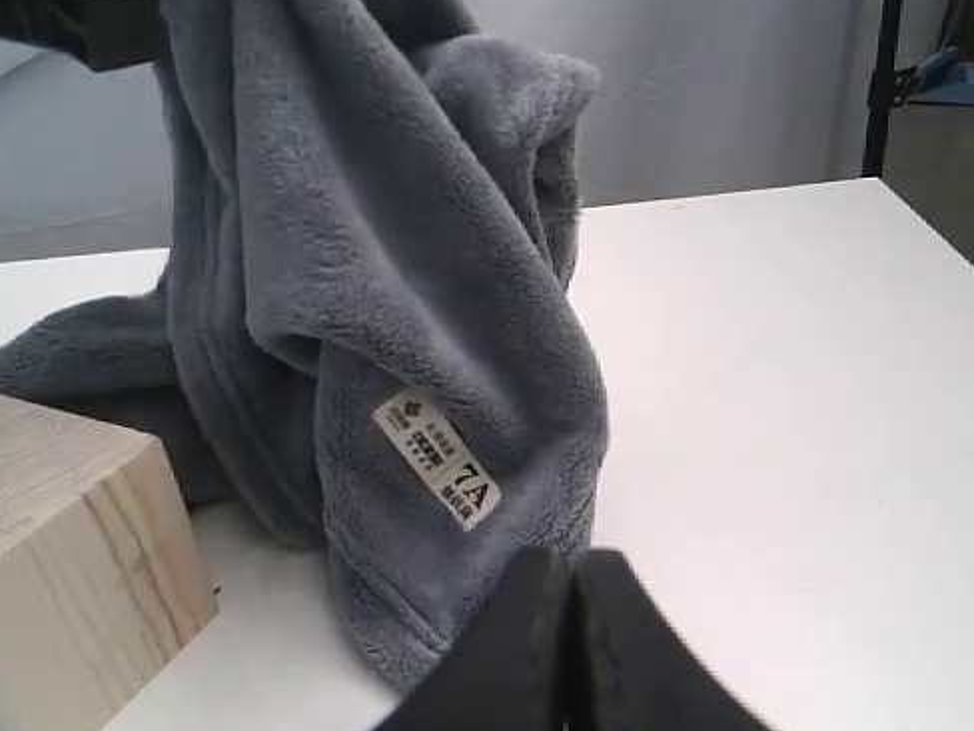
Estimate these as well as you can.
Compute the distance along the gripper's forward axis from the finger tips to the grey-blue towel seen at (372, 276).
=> 188 mm
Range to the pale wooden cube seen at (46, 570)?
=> 287 mm
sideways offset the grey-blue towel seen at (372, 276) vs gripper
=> 55 mm left
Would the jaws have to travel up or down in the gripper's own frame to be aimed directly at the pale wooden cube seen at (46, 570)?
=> Down
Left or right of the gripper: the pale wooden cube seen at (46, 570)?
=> Left
